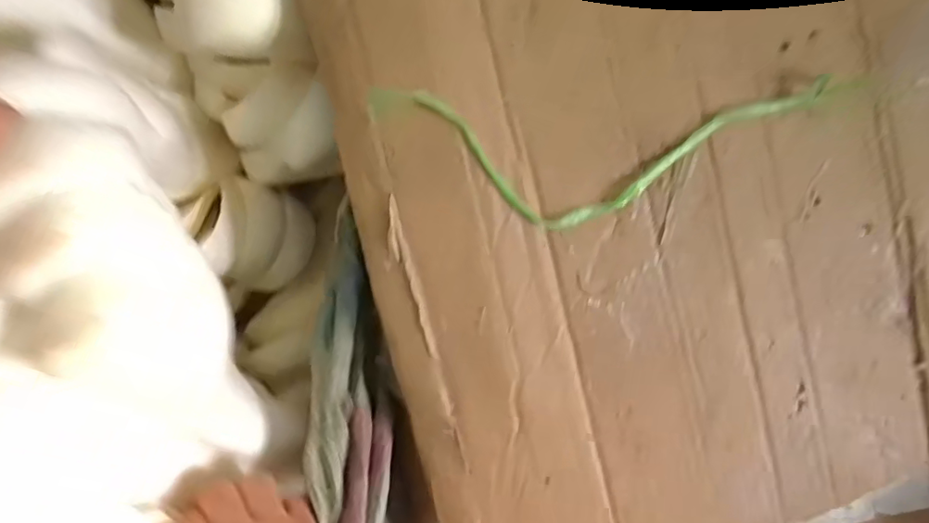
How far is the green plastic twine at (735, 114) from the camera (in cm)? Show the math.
Edges: (367, 98), (868, 82)
True span: about 31.2 cm
Span in the image = sqrt((868 - 367)^2 + (98 - 82)^2) = 501 px
Focal length: about 580 px
Distance from the camera = focal length * true span / span in the image = 580 * 31.2 / 501 = 36.1 cm
